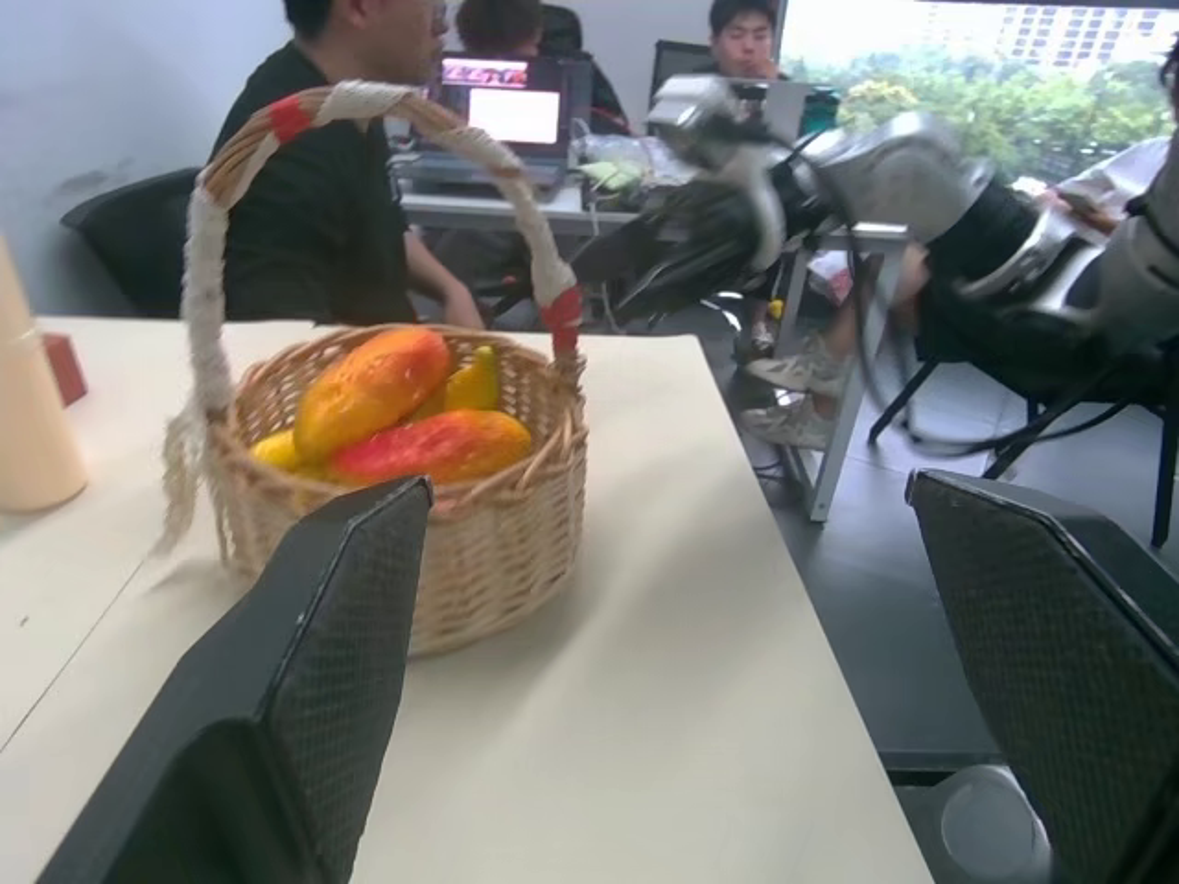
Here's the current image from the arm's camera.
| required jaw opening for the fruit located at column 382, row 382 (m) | 0.049 |
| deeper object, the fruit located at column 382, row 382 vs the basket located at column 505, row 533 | fruit |
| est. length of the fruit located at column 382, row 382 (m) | 0.099 |
